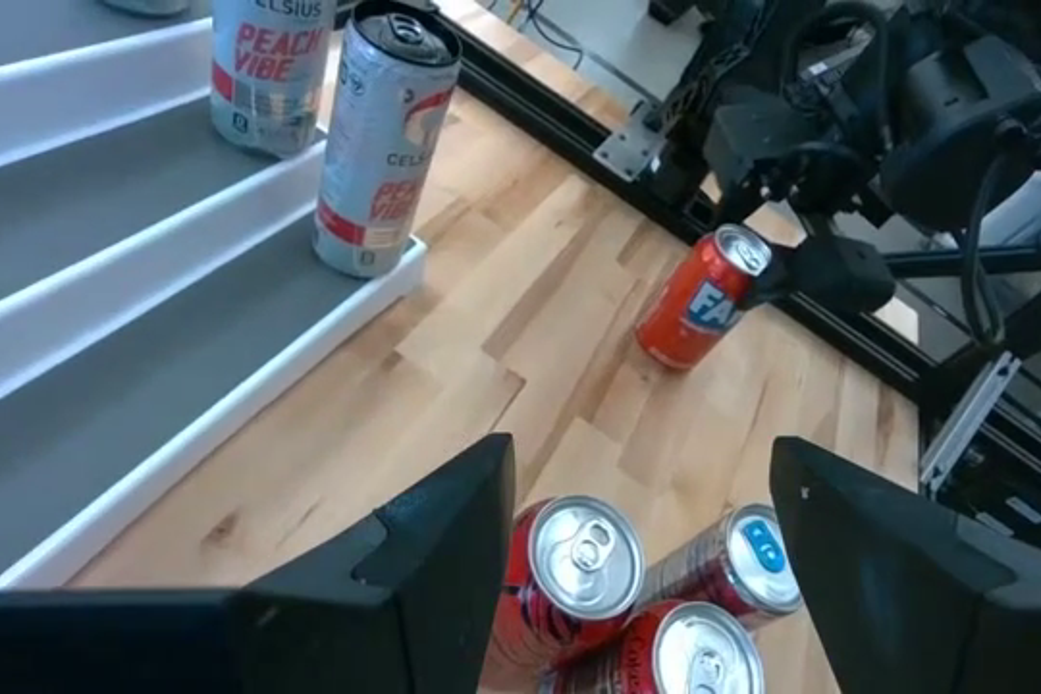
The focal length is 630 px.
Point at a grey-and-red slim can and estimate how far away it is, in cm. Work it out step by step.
Position in the image: (400, 66)
Endpoints: (328, 131), (435, 148)
Size in pixels = sqrt((435 - 328)**2 + (148 - 131)**2) = 108 px
Physical size ~ 5.5 cm
Depth = focal length * physical size / size in pixels = 630 * 5.5 / 108 = 32.1 cm
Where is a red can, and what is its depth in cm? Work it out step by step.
Position in the image: (691, 317)
Endpoints: (656, 359), (755, 234)
Size in pixels = sqrt((755 - 656)**2 + (359 - 234)**2) = 159 px
Physical size ~ 12.5 cm
Depth = focal length * physical size / size in pixels = 630 * 12.5 / 159 = 49.5 cm
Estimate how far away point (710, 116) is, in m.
0.575
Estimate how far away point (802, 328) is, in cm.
66.5
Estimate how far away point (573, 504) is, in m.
0.277
